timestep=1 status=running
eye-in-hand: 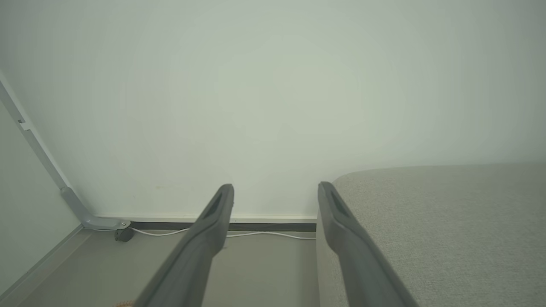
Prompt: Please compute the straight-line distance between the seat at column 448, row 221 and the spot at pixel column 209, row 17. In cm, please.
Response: 61.1

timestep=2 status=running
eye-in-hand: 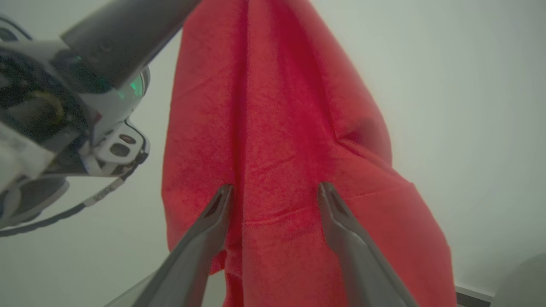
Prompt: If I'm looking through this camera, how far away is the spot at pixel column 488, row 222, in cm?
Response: 47.6

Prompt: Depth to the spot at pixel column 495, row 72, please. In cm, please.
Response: 38.9

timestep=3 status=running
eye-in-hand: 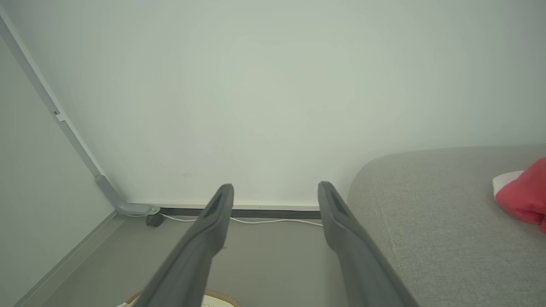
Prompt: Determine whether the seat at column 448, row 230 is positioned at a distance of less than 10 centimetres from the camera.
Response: No.

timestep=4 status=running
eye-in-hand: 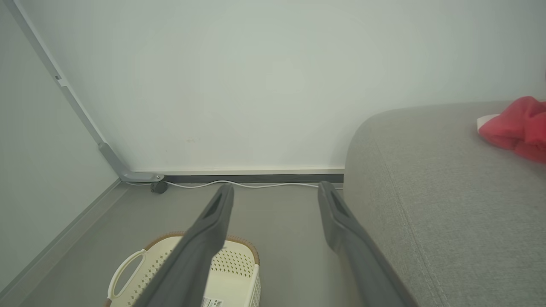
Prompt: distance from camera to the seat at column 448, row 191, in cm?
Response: 24.4

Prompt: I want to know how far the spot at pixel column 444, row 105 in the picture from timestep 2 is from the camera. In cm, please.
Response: 45.9

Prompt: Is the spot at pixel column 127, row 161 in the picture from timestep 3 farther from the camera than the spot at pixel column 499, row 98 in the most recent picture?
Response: Yes.

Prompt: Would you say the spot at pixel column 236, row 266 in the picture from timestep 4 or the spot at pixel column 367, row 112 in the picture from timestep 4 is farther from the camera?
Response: spot at pixel column 367, row 112 in the picture from timestep 4

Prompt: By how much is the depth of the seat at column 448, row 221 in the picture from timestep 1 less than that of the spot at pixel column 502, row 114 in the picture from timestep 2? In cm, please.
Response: 11.1

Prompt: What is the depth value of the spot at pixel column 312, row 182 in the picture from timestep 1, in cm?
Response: 68.4

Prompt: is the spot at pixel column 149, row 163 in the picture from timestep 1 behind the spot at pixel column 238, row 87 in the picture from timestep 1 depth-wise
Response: Yes.

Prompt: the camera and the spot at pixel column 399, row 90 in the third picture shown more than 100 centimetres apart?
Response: No.

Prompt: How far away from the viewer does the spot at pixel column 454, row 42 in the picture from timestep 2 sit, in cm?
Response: 41.4

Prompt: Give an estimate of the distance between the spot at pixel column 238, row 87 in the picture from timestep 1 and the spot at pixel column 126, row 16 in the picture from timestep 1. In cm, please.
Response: 31.1

